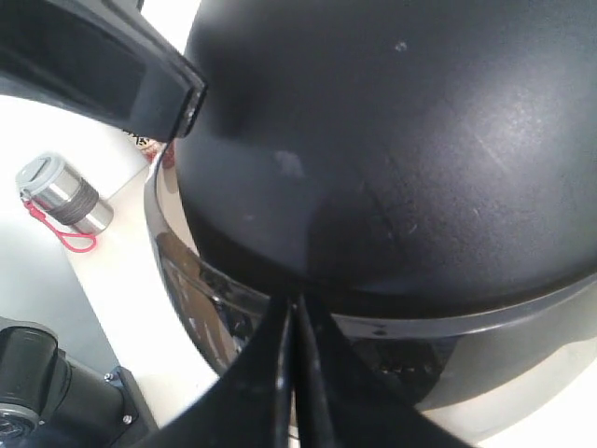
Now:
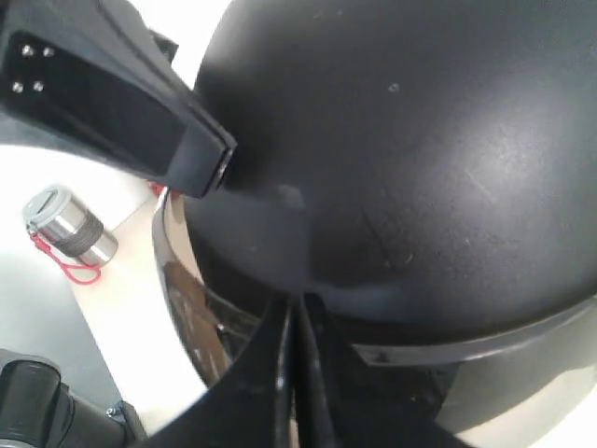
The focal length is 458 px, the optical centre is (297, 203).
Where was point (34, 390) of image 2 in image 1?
[30, 356]
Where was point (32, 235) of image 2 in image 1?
[26, 203]
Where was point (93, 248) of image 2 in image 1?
[89, 216]
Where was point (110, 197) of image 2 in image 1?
[104, 165]
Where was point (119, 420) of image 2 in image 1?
[117, 385]
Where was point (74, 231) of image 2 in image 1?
[68, 198]
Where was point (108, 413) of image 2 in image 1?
[106, 378]
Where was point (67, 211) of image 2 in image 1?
[61, 179]
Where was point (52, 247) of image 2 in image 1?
[47, 215]
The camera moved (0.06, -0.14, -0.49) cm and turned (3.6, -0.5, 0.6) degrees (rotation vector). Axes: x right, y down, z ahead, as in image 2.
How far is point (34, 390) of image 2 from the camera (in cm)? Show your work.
In image 1: (30, 356)
Lens distortion: small
With the camera's turn undone = (30, 356) rotated by (-3.6, 0.5, -0.6) degrees = (31, 391)
Parallax in x = 31 - 34 = -3 px, too small to triangulate
Estimated depth ≈ 42.3 cm
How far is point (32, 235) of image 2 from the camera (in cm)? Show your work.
In image 1: (26, 203)
Lens distortion: small
With the camera's turn undone = (26, 203) rotated by (-3.6, 0.5, -0.6) degrees = (31, 235)
Parallax in x = 31 - 32 = -1 px, too small to triangulate
Estimated depth ≈ 77.0 cm
